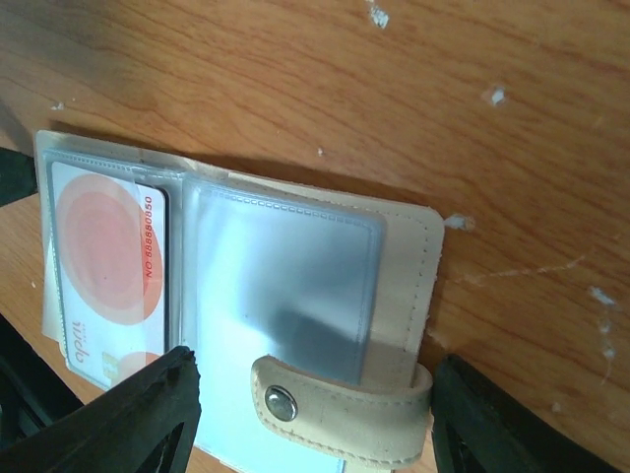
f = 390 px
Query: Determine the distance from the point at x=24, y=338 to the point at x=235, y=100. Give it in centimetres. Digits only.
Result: 19.8
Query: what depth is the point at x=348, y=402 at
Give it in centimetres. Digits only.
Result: 8.9
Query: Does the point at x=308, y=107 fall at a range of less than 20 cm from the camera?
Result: Yes.
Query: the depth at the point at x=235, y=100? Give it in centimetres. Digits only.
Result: 10.9
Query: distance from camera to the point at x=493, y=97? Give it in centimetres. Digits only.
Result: 7.9
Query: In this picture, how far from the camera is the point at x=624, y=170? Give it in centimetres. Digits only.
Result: 7.1
